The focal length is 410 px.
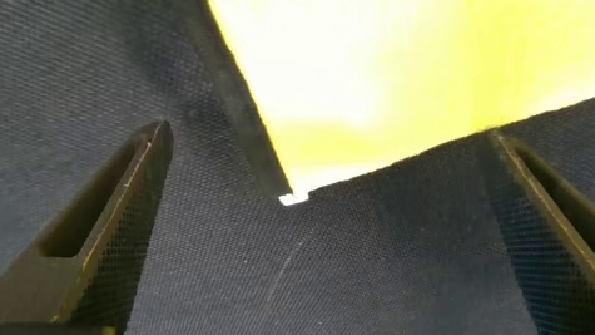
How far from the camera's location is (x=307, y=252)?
0.552 ft

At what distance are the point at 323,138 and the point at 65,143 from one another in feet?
0.30

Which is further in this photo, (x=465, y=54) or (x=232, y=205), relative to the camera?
(x=232, y=205)

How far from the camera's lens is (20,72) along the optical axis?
12.9 cm

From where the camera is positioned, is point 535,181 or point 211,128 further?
point 211,128

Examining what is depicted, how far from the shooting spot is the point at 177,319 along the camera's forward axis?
7.78 inches

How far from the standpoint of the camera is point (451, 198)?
14.9 centimetres

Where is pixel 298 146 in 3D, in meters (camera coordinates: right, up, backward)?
(0.000, 0.007, -0.132)

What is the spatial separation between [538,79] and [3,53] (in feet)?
0.53

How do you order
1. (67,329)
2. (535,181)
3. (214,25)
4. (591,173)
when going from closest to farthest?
(67,329) < (535,181) < (214,25) < (591,173)

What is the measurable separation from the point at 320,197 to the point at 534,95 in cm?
7.6

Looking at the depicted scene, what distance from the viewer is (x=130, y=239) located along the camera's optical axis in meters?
0.09

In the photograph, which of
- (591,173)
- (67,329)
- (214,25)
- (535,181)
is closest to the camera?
(67,329)

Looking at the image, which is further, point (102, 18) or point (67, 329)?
point (102, 18)

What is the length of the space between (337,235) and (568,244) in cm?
9.0

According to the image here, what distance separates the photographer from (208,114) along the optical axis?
13.5 cm

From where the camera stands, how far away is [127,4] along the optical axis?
11.7cm

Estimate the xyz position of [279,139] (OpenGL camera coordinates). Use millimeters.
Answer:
(-6, 9, -131)

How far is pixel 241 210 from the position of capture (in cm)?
15.7

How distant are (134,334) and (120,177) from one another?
145 mm

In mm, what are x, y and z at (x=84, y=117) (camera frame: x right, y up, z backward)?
(-73, 17, -137)

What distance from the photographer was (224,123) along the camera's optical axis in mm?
137
